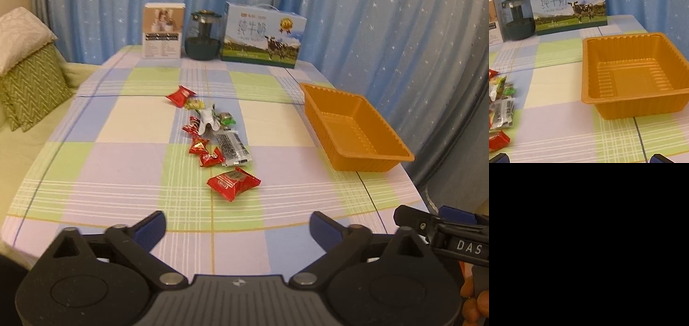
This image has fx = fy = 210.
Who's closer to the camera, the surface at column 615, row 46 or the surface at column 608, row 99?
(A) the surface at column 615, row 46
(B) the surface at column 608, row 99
(B) the surface at column 608, row 99
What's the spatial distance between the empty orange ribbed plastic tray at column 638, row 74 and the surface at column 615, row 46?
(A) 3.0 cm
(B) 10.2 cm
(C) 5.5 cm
(B) 10.2 cm
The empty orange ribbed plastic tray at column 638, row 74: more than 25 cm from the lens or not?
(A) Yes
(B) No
(A) Yes
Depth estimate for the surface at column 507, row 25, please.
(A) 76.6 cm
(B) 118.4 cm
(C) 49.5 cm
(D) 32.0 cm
(A) 76.6 cm
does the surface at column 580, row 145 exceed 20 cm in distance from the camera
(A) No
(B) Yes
(B) Yes
